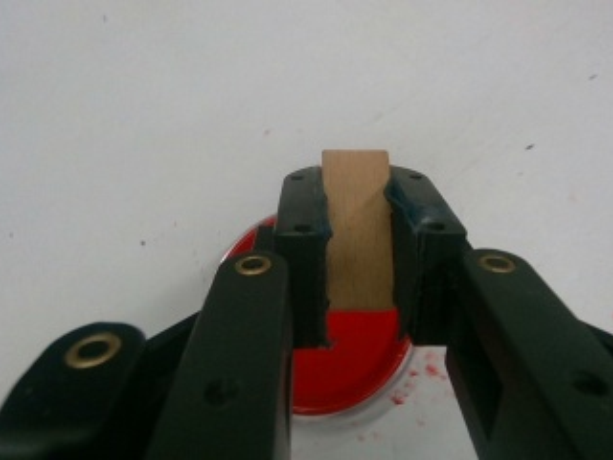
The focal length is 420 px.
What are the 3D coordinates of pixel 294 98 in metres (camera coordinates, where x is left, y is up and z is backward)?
(0.006, 0.065, -0.208)

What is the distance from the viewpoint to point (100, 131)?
21.2 centimetres

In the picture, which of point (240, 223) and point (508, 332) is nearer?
point (508, 332)

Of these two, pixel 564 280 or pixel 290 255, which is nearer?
pixel 290 255

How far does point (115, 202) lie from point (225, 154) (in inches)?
2.13

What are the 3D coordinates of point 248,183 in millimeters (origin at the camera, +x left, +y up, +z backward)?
(26, 21, -192)

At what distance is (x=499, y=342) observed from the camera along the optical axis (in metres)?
0.062

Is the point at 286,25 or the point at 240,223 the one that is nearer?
the point at 240,223

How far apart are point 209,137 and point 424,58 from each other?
115 mm

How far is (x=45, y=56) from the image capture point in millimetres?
236

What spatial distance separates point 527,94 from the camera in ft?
0.640

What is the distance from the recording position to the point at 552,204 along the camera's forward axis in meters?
0.173

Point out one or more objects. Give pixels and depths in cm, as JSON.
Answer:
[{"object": "small tan wooden block", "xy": [357, 225], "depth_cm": 10.1}]

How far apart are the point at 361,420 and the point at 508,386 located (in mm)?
102

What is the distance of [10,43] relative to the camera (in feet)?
0.795

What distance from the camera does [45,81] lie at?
22.9 cm

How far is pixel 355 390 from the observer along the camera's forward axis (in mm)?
142

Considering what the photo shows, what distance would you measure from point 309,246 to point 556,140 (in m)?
0.160
